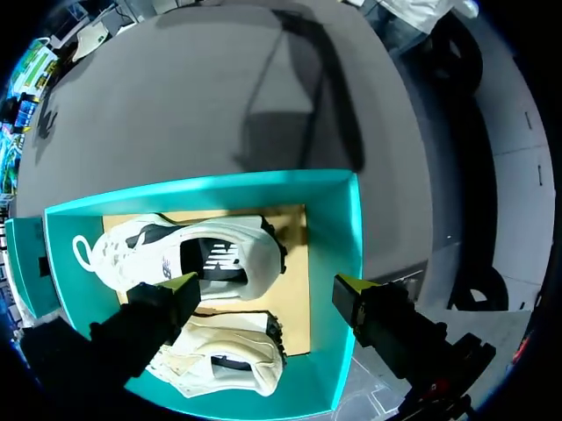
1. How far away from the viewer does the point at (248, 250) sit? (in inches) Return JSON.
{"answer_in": 5.4}
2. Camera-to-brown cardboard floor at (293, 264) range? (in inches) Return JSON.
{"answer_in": 10.1}
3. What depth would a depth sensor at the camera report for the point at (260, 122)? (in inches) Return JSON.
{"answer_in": 10.1}
